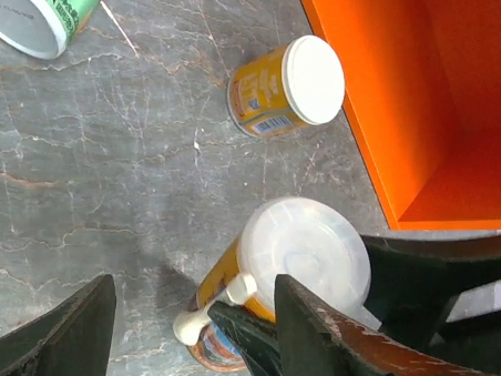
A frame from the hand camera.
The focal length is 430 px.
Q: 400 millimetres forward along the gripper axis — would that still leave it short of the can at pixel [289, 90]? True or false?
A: False
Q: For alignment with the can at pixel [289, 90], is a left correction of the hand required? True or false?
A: False
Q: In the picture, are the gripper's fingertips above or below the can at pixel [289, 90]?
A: Below
